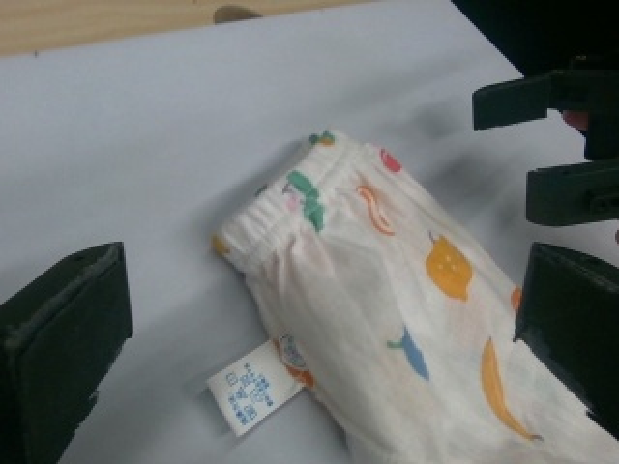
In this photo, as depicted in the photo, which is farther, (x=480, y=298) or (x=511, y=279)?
(x=511, y=279)

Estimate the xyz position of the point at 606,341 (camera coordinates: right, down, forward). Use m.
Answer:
(0.051, 0.019, 0.074)

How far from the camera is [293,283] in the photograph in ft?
0.477

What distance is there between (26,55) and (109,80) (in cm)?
3.4

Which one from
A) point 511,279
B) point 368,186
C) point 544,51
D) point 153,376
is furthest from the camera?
point 544,51

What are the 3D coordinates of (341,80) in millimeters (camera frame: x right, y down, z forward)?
(20, -97, 270)

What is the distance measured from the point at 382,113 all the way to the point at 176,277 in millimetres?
178

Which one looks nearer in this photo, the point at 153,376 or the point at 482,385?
the point at 153,376

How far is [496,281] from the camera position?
0.235 meters

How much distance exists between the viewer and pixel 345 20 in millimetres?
312

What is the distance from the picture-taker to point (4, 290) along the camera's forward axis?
12.6cm

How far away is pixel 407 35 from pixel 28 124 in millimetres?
292

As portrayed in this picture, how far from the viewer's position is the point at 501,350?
0.699 feet

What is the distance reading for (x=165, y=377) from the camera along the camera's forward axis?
135 millimetres

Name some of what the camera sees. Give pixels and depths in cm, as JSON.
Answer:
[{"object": "small white care label", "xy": [250, 385], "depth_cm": 14.2}, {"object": "cloth", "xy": [322, 269], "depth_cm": 14.8}]

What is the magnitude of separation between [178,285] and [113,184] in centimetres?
4.9

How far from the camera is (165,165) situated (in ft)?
0.579

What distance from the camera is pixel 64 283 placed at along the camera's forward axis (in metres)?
0.068
